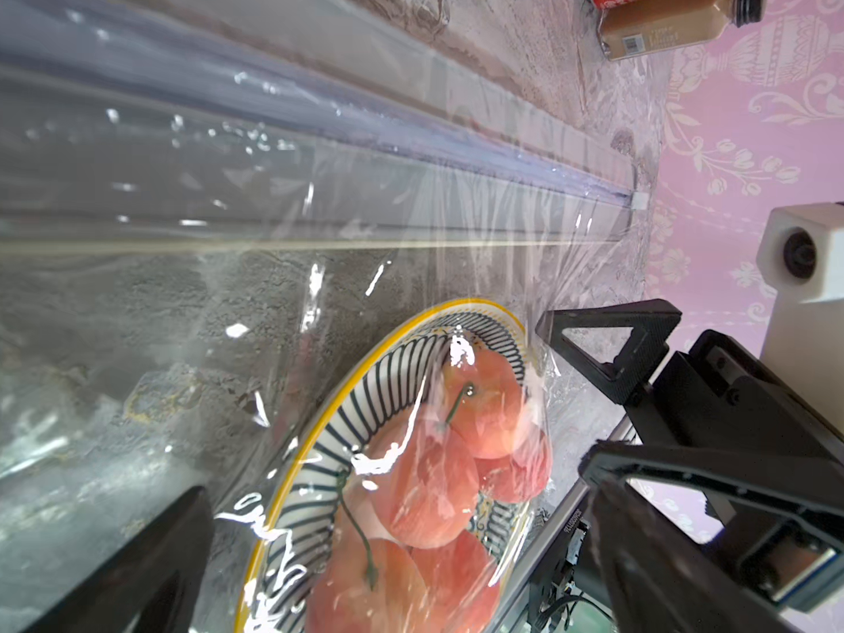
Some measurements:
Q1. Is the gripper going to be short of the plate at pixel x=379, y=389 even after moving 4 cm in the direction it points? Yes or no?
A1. Yes

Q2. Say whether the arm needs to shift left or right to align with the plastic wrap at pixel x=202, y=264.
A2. left

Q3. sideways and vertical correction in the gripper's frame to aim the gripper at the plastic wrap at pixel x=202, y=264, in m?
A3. Shift 0.065 m left and 0.036 m up.

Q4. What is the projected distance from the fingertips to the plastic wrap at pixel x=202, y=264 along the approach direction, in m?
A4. 0.052 m from the fingertips.

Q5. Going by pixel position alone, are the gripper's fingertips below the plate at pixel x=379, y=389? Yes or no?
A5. Yes.

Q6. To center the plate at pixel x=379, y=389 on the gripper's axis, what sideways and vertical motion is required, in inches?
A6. Shift 0.4 in left and 1.1 in down.

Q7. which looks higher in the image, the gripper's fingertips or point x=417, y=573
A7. In the image, the gripper's fingertips appear higher than point x=417, y=573.

